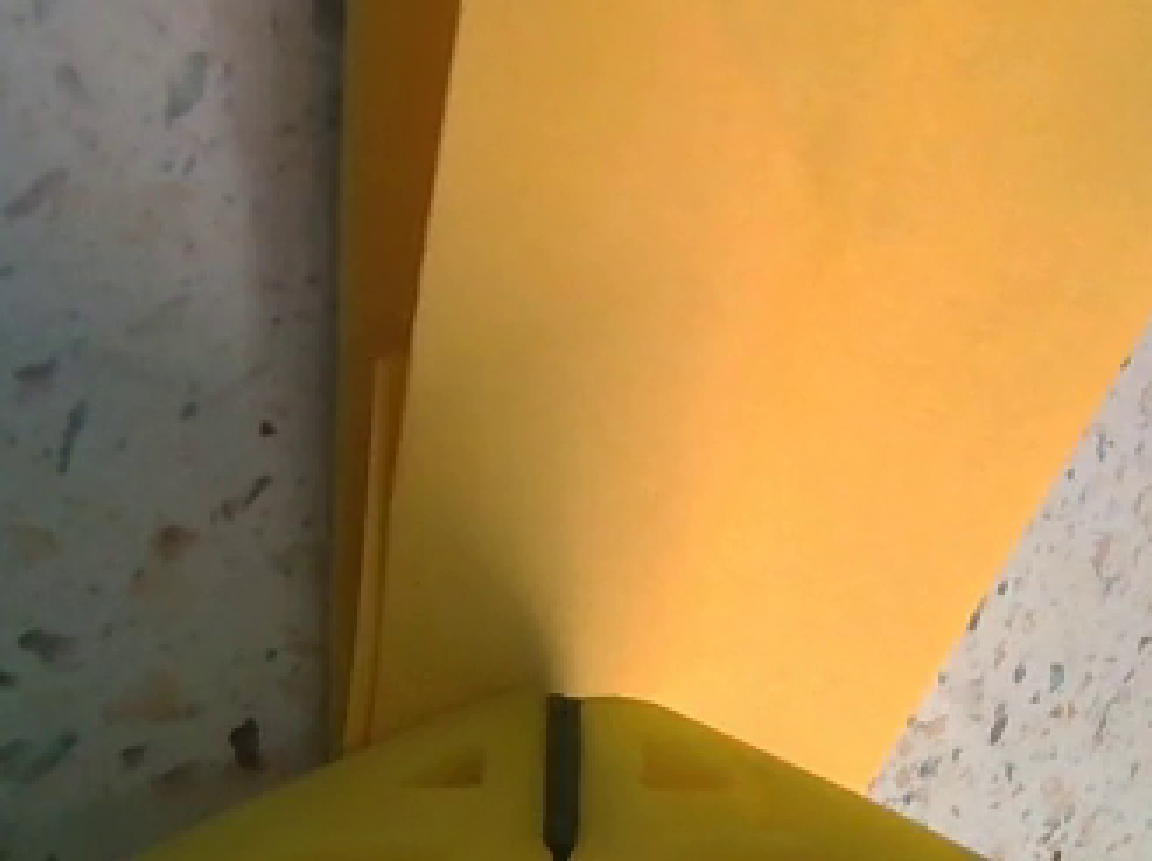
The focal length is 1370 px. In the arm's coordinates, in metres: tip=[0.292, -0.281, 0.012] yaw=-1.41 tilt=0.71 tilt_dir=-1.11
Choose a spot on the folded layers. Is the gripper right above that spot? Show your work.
Folded layers: at (828, 64)
Where the gripper would land: (536, 749)
Error right in the image ≈ 0.024 m
Error up in the image ≈ 0.047 m
Image right, in the arm's axes = (cos(yaw), sin(yaw)) = (cos(-1.41), sin(-1.41)) = (0.160, -0.987)
Image up, in the arm's axes = (-sin(yaw), cos(yaw)) = (0.987, 0.160)
Move = error right × image right + error up × image up = 0.024 × (0.160, -0.987) + 0.047 × (0.987, 0.160) = (0.050, -0.016) m
Target = tip + move = (0.292, -0.281) + (0.050, -0.016) = (0.342, -0.297) m
Distance to move = √(0.050² + (-0.016)²) = 0.052 m
Lined up (within 0.02 m)? 0.052 ≥ 0.02, so no
